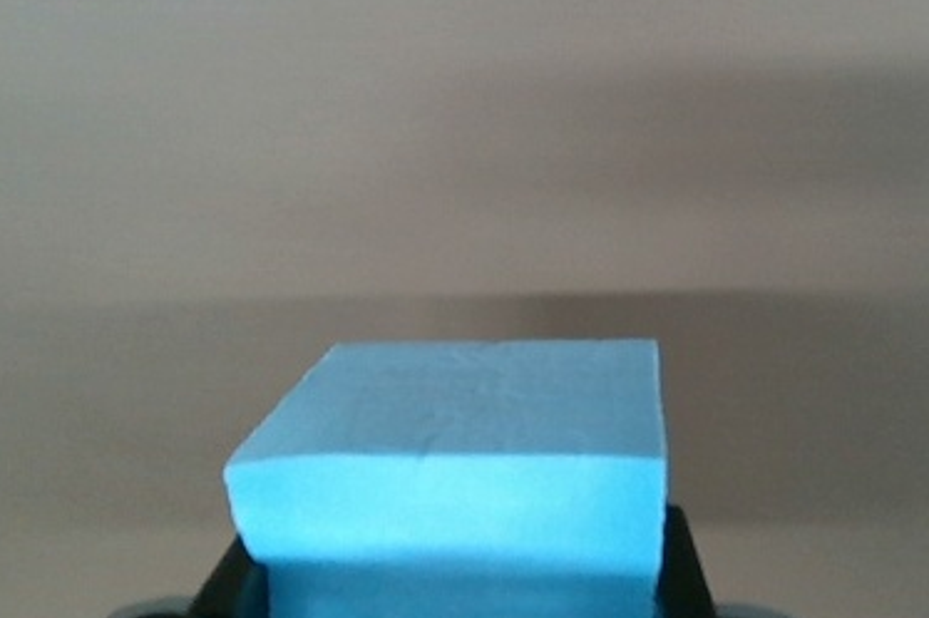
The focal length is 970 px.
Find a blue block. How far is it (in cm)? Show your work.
Position in the image: (448, 507)
Edge pixels: (270, 571), (655, 565)
Size in the image = sqrt((655 - 270)^2 + (571 - 565)^2) = 385 px
True size: about 5.4 cm
Distance = focal length * true size / size in the image = 970 * 5.4 / 385 = 13.6 cm
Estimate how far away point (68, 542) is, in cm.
27.5
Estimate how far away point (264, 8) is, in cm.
24.1
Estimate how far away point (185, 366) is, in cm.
26.2
